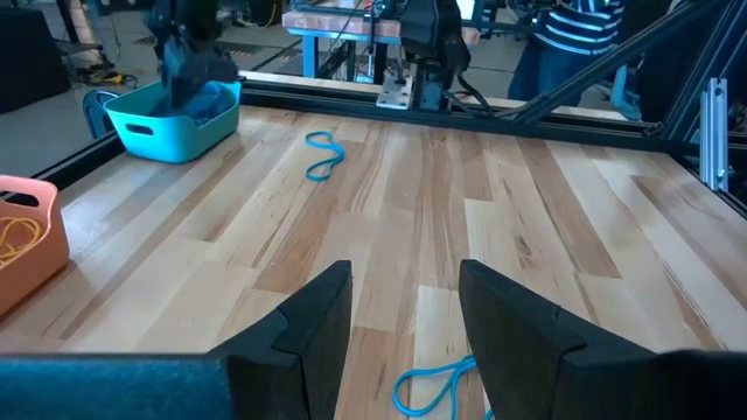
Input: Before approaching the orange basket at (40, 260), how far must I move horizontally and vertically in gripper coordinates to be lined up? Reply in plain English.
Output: The gripper should go 246 mm to the left and 65 mm down.
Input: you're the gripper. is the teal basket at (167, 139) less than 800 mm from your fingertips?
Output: Yes.
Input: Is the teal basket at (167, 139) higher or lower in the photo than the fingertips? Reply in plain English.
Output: The teal basket at (167, 139) is higher in the photo.
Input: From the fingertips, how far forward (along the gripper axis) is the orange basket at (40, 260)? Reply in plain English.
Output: Roughly 138 mm ahead of the tips.
